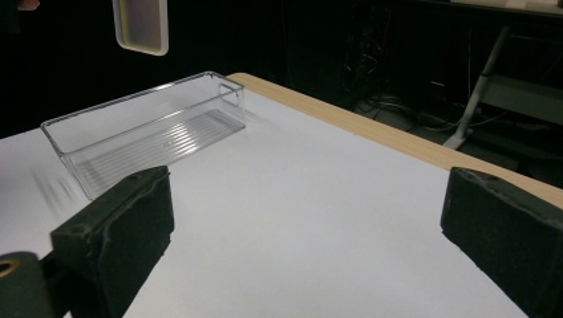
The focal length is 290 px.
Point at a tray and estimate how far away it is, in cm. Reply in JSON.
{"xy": [141, 147], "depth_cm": 43.8}
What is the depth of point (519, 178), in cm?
41.1
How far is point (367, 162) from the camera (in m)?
0.409
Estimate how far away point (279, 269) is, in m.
0.276
